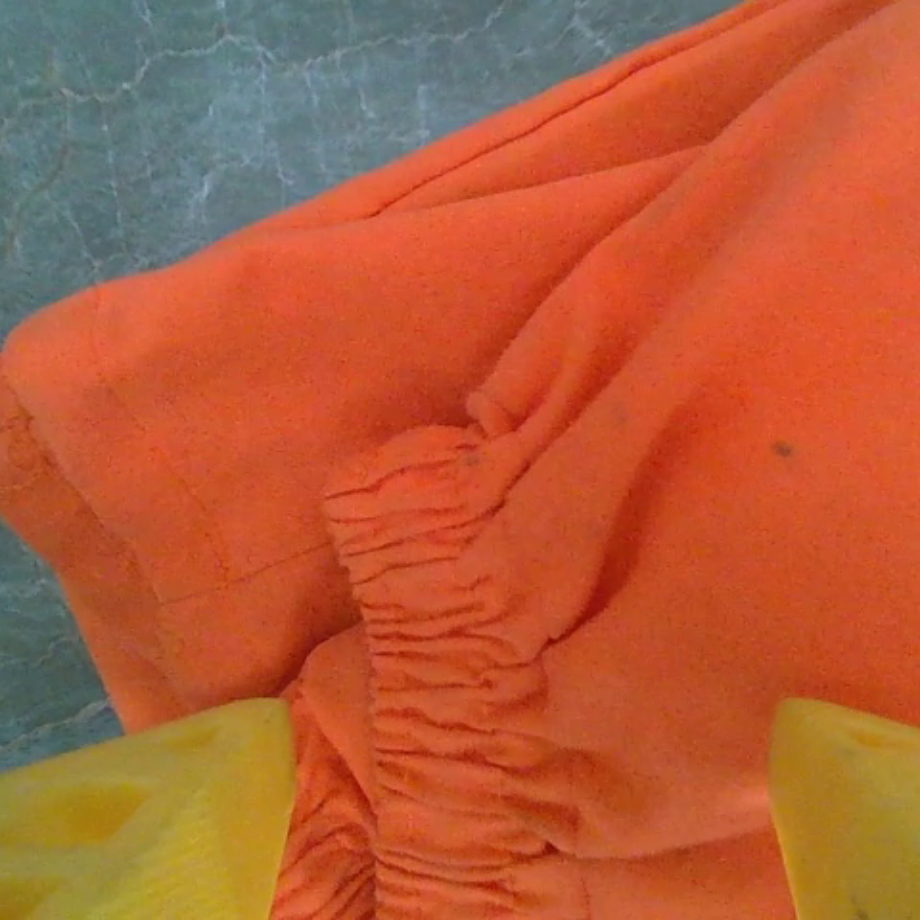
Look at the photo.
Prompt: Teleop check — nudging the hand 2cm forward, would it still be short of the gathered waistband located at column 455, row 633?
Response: Yes.

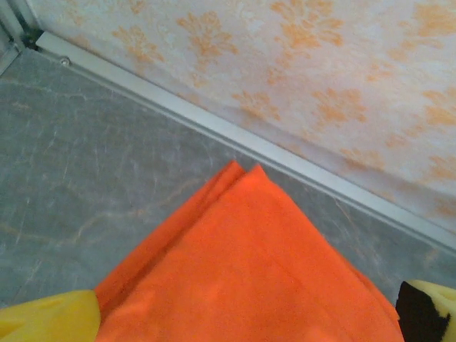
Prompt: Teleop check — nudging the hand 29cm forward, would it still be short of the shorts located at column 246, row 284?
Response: No.

